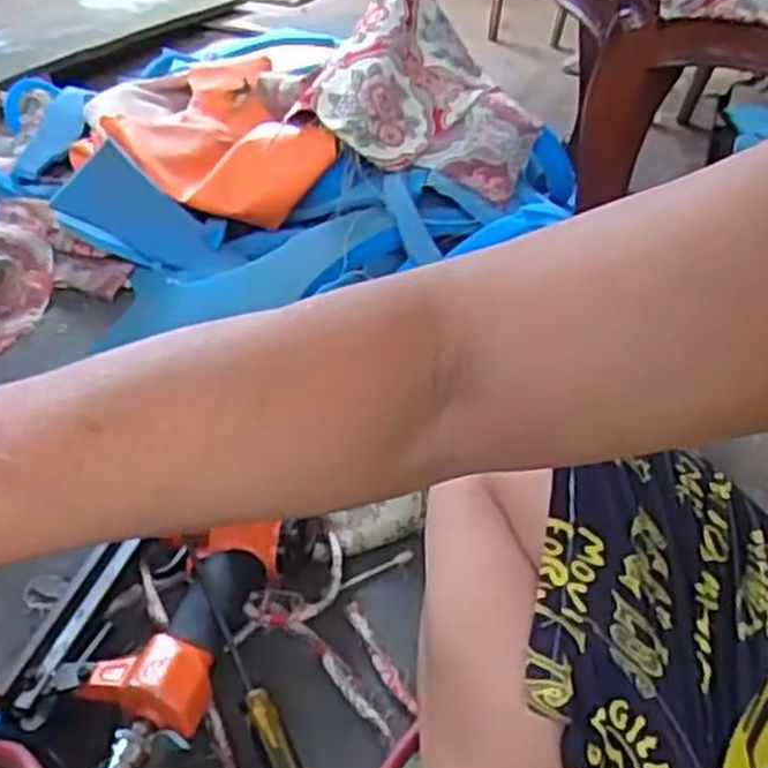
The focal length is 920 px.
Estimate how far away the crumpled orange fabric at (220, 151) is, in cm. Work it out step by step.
Edges: (69, 149), (339, 149)
Real size: about 31.6 cm
Size in the image = 339 - 69 = 270 px
Depth = focal length * real size / size in the image = 920 * 31.6 / 270 = 107.7 cm
